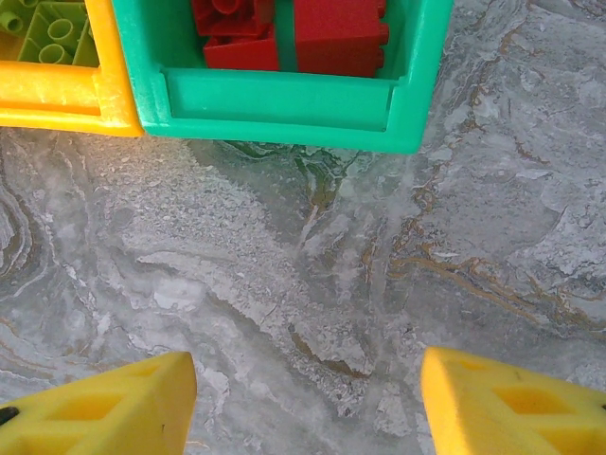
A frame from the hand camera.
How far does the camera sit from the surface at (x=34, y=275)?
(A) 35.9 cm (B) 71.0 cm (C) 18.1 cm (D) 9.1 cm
(C) 18.1 cm
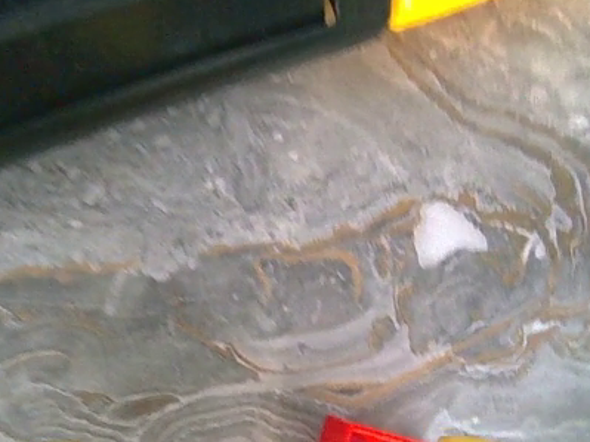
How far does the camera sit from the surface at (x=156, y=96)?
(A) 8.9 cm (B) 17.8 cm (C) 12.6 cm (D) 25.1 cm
(C) 12.6 cm
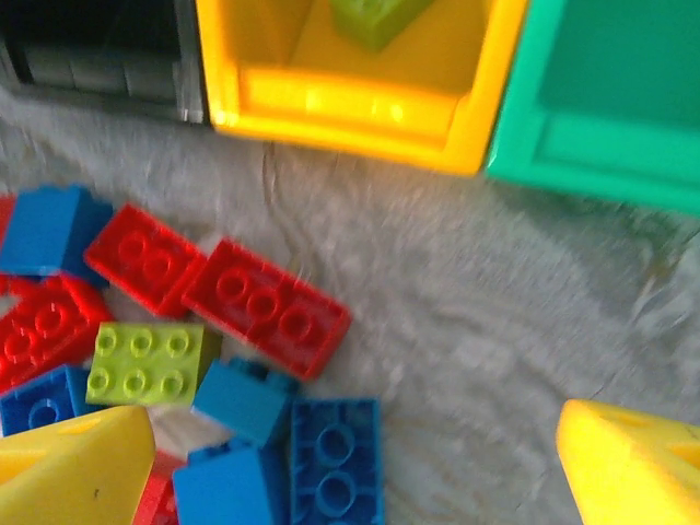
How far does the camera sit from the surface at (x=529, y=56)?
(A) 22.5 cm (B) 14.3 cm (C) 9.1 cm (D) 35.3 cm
(B) 14.3 cm
